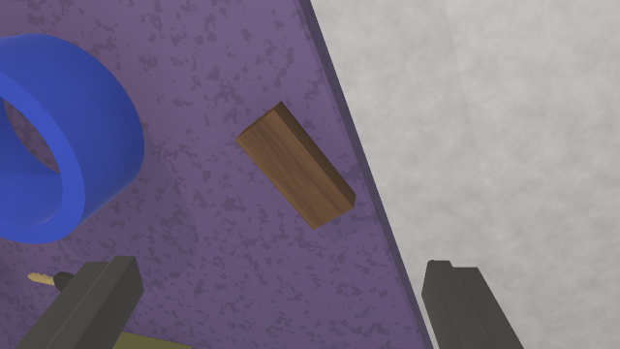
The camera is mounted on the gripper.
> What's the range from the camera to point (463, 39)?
78.3cm.
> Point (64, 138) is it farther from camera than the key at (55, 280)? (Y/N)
N.
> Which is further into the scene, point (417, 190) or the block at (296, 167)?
Point (417, 190).
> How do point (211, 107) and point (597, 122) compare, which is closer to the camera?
Point (211, 107).
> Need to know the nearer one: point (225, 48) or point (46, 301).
Point (225, 48).
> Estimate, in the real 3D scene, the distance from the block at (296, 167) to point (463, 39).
74.2cm.
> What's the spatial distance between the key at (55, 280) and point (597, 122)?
99.9cm.
